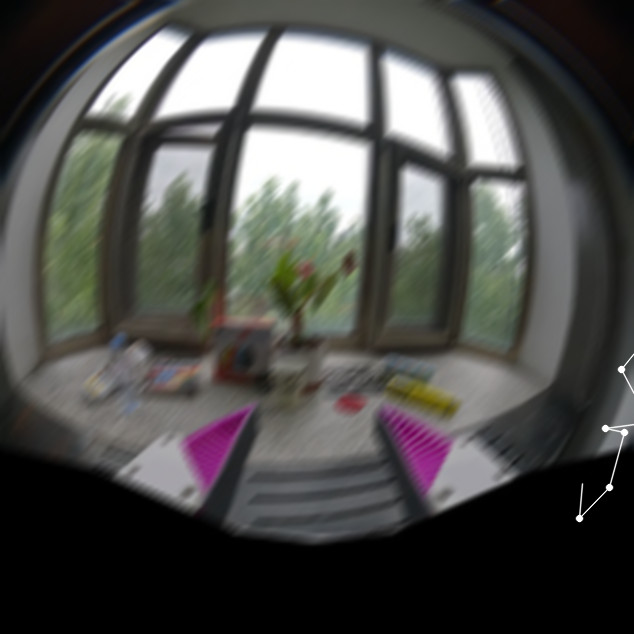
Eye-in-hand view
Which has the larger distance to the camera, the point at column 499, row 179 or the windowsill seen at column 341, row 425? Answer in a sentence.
Of the point at column 499, row 179 and the windowsill seen at column 341, row 425, the camera is farther from the point at column 499, row 179.

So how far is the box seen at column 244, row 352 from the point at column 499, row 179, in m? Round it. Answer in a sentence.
The direct distance between the box seen at column 244, row 352 and the point at column 499, row 179 works out to 1.63 m.

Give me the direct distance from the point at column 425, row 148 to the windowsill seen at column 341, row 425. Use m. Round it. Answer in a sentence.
Measured point to point, the point at column 425, row 148 and the windowsill seen at column 341, row 425 are 1.37 m apart.

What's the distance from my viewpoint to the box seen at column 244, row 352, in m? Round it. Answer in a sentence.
Seen from the camera, the box seen at column 244, row 352 lies at a depth of 0.80 m.

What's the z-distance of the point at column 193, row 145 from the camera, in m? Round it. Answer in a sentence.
The scene depth at the point at column 193, row 145 is 0.87 m.

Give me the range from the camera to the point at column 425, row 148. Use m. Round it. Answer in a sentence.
In this image, the depth of the point at column 425, row 148 is roughly 1.01 m.

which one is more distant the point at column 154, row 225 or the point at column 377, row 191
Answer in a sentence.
Seen from the camera, of the point at column 154, row 225 and the point at column 377, row 191 the further one is the point at column 377, row 191.

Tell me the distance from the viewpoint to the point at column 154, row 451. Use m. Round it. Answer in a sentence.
The distance between the lens and the point at column 154, row 451 is 0.08 m.

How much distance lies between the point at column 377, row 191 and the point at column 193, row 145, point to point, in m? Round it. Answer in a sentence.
From the point at column 377, row 191 to the point at column 193, row 145 it is 0.95 m.

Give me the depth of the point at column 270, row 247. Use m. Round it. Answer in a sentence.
From the lens, the point at column 270, row 247 is about 1.08 m away.

